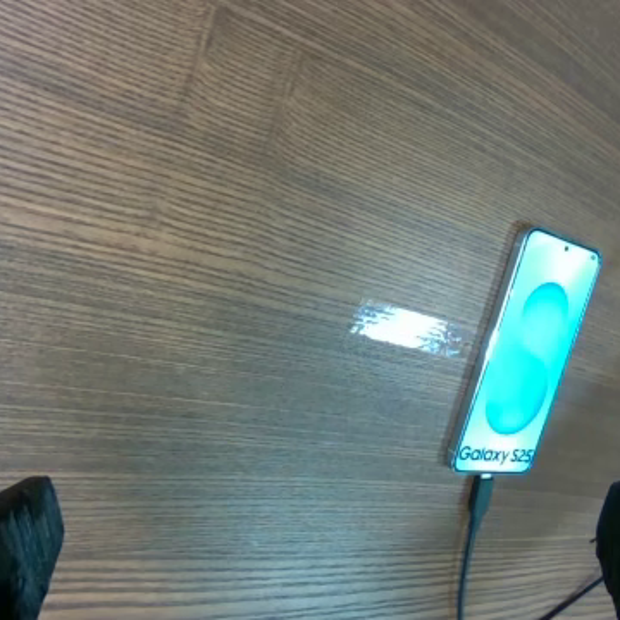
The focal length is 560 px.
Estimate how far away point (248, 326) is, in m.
0.238
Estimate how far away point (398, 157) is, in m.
0.256
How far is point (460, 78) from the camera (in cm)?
26.2
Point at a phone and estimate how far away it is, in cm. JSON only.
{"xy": [553, 266], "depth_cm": 31.5}
